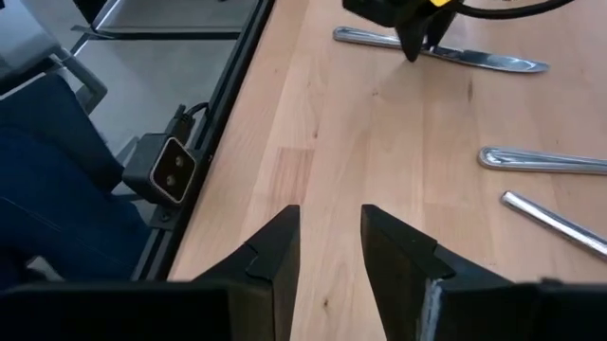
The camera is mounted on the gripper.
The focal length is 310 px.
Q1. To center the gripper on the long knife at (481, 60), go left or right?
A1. right

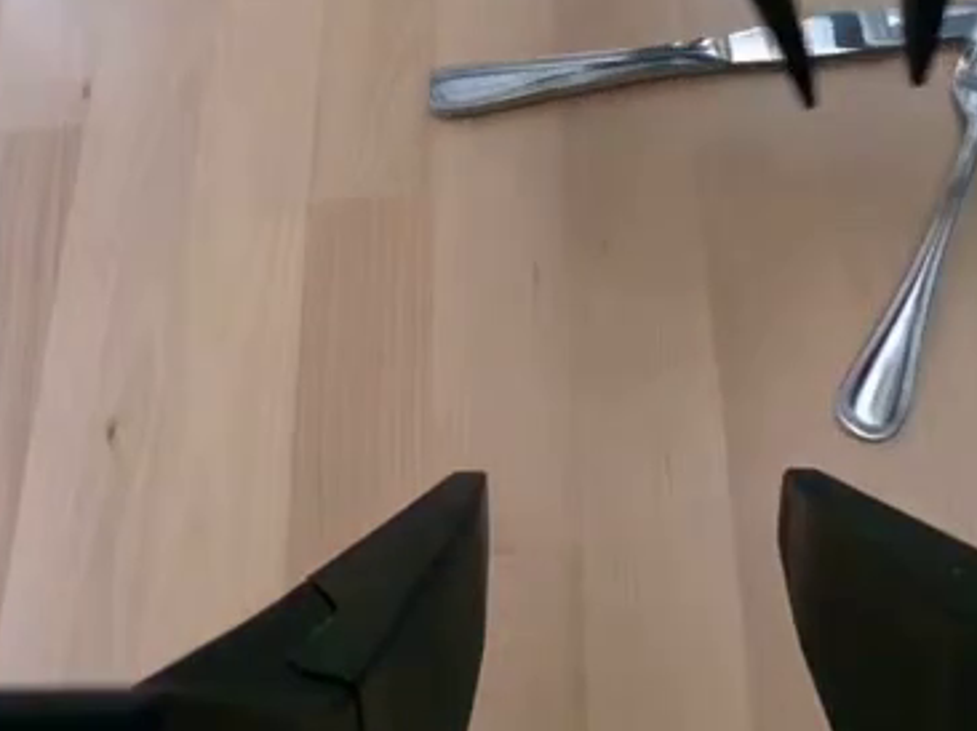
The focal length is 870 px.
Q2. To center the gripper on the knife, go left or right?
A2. left

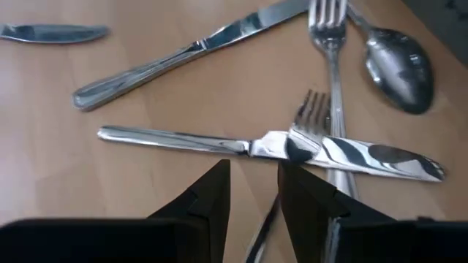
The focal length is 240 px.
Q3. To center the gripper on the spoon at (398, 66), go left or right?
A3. right

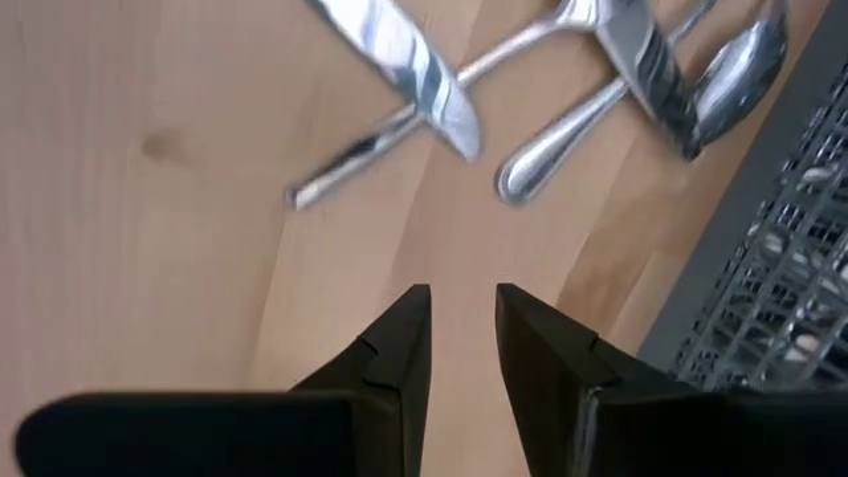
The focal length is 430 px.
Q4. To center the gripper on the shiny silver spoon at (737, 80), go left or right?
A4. right

